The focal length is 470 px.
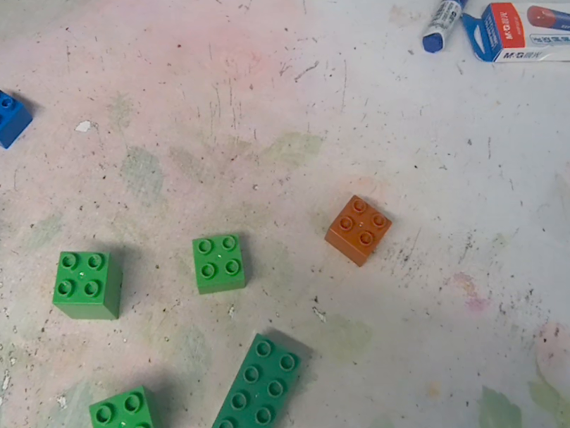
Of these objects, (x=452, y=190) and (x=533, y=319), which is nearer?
(x=533, y=319)

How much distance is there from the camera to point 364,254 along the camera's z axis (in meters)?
0.327

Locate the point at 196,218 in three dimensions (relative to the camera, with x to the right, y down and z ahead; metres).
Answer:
(-0.066, 0.003, 0.343)

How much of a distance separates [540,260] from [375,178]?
12.2cm

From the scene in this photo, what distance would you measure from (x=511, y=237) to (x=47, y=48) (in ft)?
1.293

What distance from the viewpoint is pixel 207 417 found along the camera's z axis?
0.293 m

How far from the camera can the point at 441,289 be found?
0.341 meters

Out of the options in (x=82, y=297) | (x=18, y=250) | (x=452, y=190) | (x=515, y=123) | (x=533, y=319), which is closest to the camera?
(x=82, y=297)

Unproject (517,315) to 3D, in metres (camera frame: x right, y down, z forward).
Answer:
(0.151, 0.063, 0.340)

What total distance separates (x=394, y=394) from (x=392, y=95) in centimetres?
21.5

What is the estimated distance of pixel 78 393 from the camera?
28.8cm

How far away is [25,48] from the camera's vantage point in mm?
386

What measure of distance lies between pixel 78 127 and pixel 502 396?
1.140 ft

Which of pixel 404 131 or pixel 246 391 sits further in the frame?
pixel 404 131

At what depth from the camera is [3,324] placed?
298 millimetres

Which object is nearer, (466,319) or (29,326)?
(29,326)

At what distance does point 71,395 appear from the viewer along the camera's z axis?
0.287 meters

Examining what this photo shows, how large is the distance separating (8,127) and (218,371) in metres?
0.232

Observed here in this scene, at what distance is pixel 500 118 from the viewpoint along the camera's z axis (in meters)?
0.401

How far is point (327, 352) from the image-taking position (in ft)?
1.038

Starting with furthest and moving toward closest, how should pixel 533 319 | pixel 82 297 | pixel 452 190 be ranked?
1. pixel 452 190
2. pixel 533 319
3. pixel 82 297

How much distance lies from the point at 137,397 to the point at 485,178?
0.286m

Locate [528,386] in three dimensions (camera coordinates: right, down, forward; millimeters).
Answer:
(150, 101, 323)
